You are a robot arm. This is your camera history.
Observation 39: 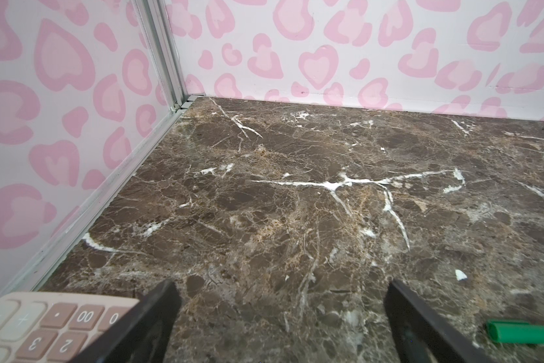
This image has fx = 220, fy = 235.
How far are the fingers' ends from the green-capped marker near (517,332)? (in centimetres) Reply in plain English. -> roughly 20 centimeters
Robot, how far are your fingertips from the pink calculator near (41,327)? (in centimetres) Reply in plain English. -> approx 19 centimeters
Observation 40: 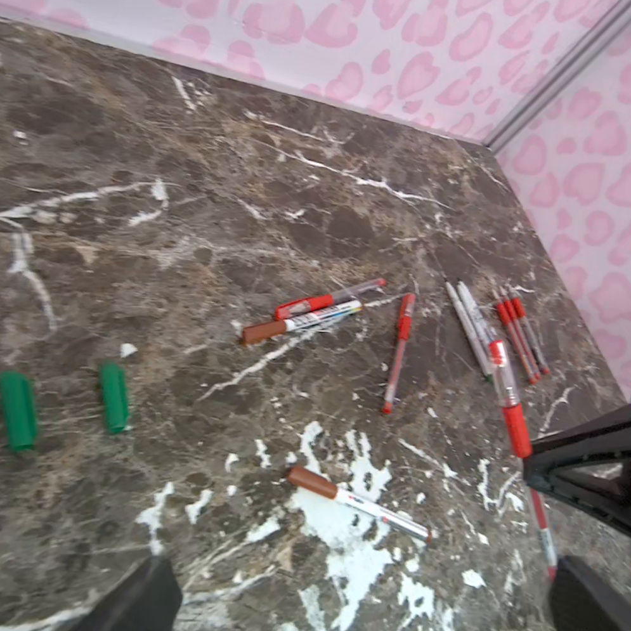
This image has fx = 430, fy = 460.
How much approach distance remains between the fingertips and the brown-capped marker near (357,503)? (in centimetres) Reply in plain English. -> 18 centimeters ahead.
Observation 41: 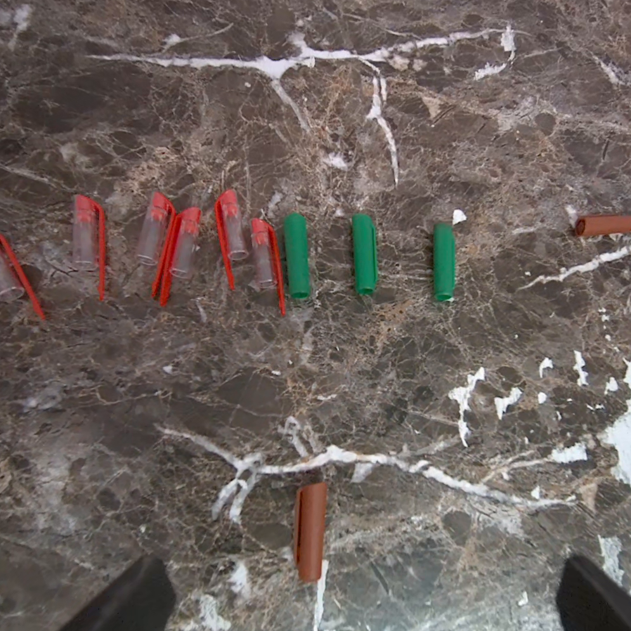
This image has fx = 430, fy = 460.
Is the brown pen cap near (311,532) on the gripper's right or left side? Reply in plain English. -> Confirmed: left.
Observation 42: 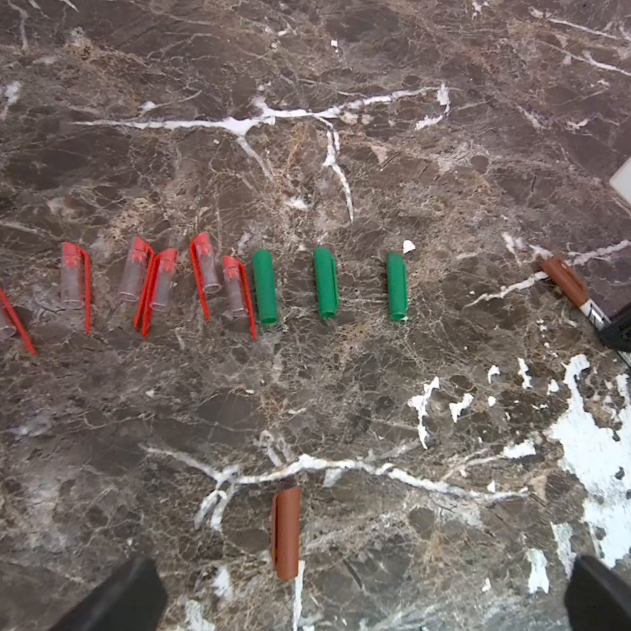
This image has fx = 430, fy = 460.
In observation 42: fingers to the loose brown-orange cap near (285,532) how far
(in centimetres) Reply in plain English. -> 14 centimeters away.
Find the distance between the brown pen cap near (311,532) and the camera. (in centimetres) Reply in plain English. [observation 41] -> The camera is 21 centimeters from the brown pen cap near (311,532).
